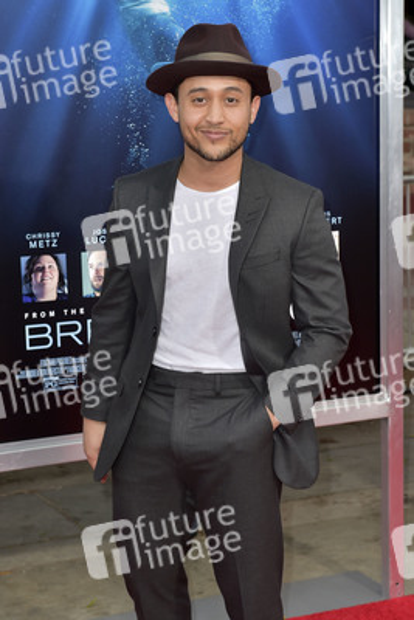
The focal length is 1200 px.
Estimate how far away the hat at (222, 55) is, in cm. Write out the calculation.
Endpoints: (147, 78), (281, 78)
Real size ≈ 27.3 cm
Size in pixels = 281 - 147 = 134 px
Depth = focal length · real size / size in pixels = 1200 · 27.3 / 134 = 244.5 cm
